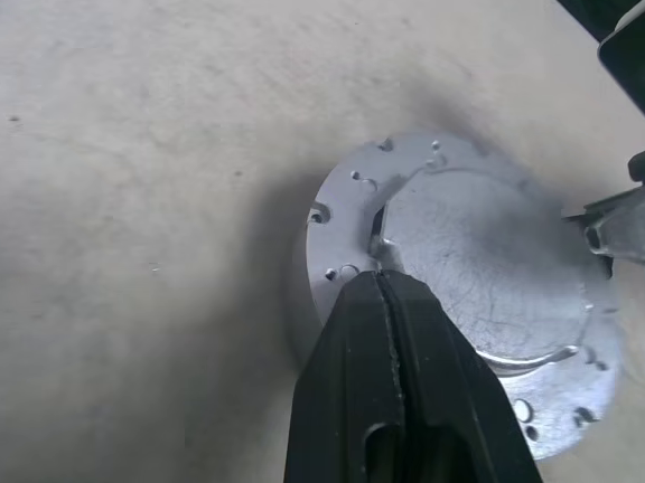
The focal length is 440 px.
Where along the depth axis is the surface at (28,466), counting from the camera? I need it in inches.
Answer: 3.2 inches from the camera.
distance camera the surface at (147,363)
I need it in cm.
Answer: It's roughly 10.0 centimeters from the lens.
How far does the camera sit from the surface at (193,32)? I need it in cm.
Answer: The camera is 16.7 centimeters from the surface at (193,32).
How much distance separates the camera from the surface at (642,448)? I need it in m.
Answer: Looks like 0.175 meters.
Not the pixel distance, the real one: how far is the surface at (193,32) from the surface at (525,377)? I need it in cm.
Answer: Just about 16.2 centimeters.
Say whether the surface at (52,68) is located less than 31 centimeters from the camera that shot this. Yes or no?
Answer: Yes.
